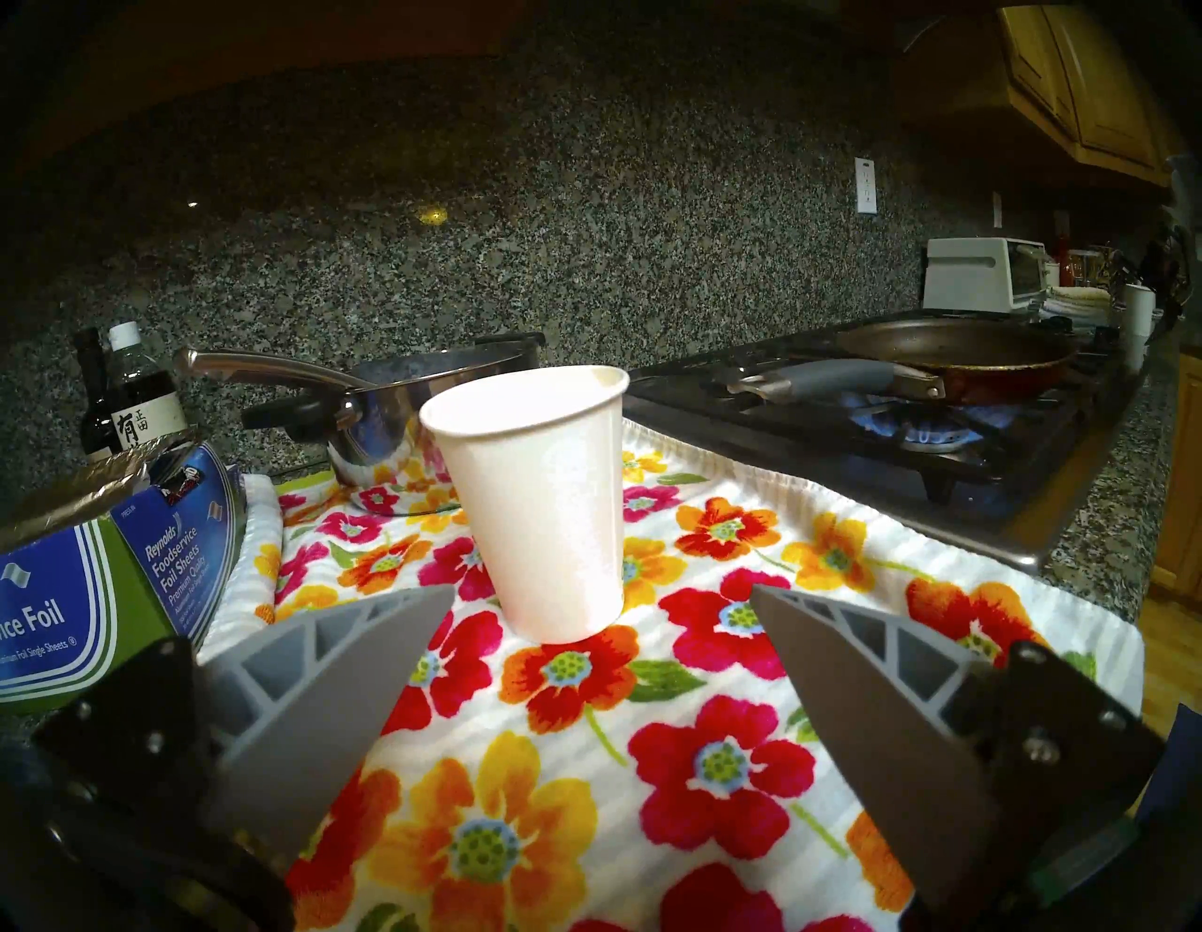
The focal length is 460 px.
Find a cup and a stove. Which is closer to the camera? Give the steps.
Cup: pixel (527, 441), depth ≈ 15.1 cm
Stove: pixel (991, 480), depth ≈ 22.5 cm
Depths: 15.1 < 22.5
Closer: cup
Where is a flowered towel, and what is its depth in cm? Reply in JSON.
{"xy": [640, 774], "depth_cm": 13.1}
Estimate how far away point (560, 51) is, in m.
0.524
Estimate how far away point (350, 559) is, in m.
0.283
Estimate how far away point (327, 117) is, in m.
0.431
